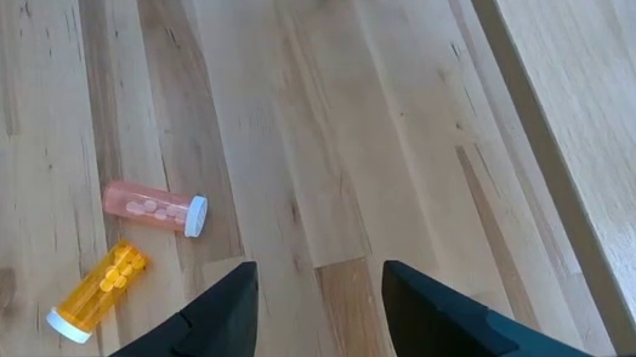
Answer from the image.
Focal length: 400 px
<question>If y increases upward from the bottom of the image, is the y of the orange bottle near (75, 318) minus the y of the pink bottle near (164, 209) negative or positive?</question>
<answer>negative</answer>
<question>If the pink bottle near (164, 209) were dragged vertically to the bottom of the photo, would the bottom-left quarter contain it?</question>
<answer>yes</answer>
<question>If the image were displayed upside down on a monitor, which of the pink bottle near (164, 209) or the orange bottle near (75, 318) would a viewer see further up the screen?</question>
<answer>the orange bottle</answer>
